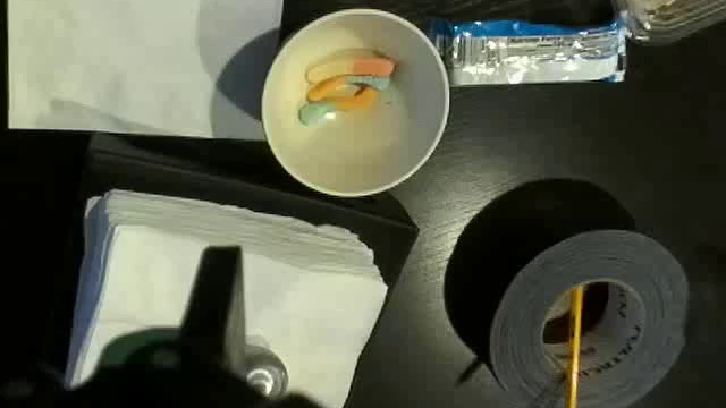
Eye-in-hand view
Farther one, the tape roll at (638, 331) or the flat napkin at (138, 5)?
the tape roll
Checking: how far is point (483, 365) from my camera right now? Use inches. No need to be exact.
26 inches
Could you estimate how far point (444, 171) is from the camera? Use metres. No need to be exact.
0.59 metres
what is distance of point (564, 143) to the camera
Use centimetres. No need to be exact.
60 centimetres
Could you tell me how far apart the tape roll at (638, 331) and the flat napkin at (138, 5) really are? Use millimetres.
426 millimetres
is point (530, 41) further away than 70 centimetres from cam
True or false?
false
